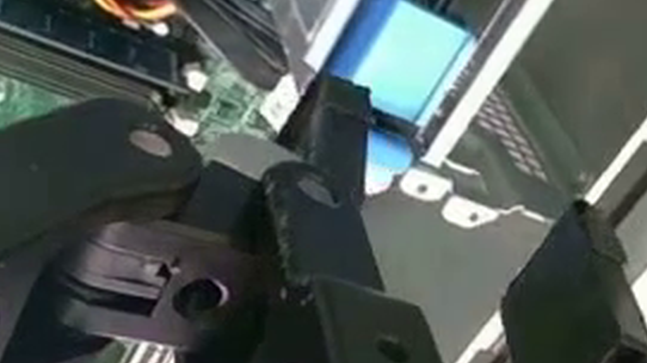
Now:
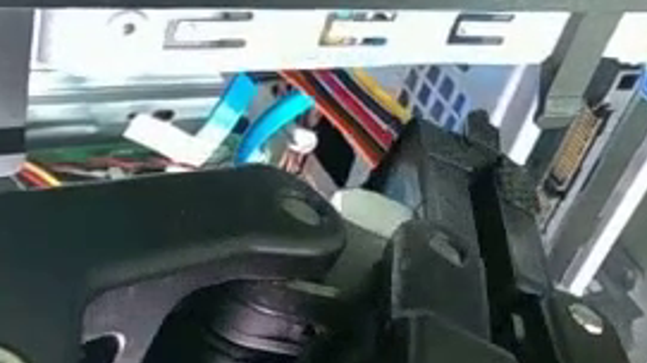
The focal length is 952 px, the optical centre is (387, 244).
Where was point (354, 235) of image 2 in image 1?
moved
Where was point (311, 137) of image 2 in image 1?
out of view
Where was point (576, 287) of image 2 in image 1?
[497, 47]
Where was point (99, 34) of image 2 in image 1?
out of view
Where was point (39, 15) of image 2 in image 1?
out of view
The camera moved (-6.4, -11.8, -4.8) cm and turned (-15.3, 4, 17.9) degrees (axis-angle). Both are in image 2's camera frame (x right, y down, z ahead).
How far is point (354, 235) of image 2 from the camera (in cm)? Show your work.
Same point in image 1: it moved, so can't triangulate
Depth ≈ 12.1 cm
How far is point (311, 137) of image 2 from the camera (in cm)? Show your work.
Same point in image 1: out of view, so can't triangulate
Depth ≈ 27.9 cm
